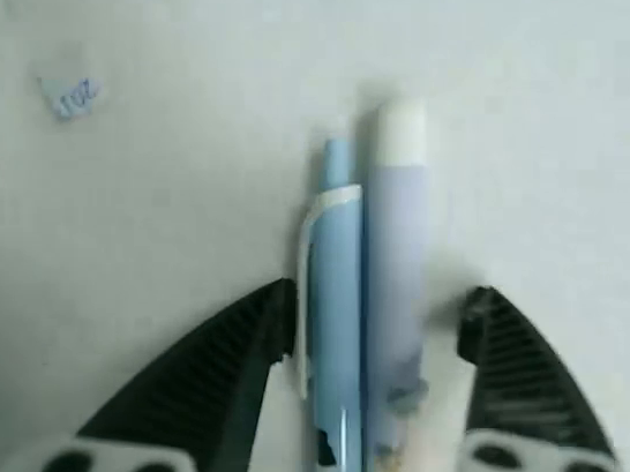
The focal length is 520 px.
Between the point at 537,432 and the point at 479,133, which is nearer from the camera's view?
the point at 537,432

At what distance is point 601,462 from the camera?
7.5 centimetres

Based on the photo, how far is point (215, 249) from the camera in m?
0.14

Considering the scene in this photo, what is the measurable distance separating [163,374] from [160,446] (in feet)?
0.06

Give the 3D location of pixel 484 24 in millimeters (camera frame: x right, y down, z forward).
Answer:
(43, -53, 129)

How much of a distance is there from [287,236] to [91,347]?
6.3 cm

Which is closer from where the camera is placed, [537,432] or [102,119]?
[537,432]

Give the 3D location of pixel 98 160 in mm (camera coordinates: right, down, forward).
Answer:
(-57, -20, 139)

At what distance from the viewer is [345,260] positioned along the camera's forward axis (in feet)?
0.42

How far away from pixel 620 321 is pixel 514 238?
0.04 meters

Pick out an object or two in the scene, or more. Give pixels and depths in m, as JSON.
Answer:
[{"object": "lavender white-capped pen", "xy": [398, 272], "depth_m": 0.129}, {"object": "light-blue plastic clip pen", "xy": [336, 296], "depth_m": 0.130}, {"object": "white desk", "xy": [124, 214], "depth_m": 0.140}]

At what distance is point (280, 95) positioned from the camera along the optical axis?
0.440 feet

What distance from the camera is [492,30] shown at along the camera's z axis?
12.9cm

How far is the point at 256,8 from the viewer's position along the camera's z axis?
5.16 inches

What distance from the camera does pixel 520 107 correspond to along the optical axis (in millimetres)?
132

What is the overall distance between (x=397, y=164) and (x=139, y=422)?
0.08 meters

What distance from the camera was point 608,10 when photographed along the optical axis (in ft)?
0.42
